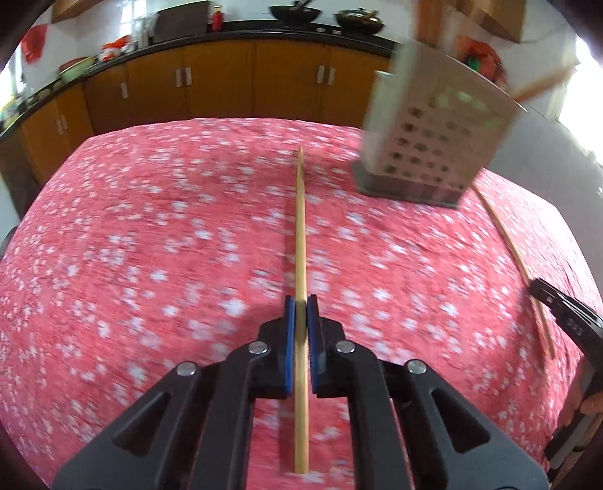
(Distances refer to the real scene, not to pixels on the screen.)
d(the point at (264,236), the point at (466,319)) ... 16 cm
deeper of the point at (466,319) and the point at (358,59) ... the point at (358,59)
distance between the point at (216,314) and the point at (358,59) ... 132 cm
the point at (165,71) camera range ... 80 cm
